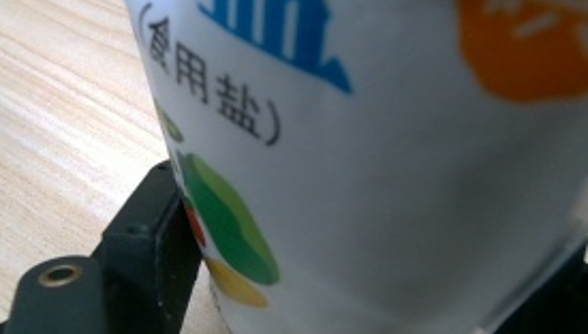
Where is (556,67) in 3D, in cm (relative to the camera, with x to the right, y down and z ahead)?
(2.1, -0.8, 3.7)

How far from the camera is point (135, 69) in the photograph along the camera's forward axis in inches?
6.94

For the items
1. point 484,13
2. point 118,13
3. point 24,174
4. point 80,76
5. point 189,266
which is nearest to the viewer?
point 484,13

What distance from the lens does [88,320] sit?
0.190 feet

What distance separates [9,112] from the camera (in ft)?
0.514

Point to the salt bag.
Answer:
[385, 118]

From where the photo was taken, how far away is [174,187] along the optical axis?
0.084m

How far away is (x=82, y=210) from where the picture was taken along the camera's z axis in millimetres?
134

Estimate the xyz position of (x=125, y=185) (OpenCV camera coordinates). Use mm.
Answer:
(-52, 6, 142)

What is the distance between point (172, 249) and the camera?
0.075 metres

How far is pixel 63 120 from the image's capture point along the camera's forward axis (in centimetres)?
15.6

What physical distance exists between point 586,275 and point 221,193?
0.185 feet

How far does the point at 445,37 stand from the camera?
1.45 inches

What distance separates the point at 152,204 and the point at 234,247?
0.022 m

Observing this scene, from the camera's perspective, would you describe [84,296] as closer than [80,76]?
Yes

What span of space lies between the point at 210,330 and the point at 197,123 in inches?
3.16

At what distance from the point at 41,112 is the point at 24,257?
57 millimetres

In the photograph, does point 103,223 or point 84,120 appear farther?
point 84,120
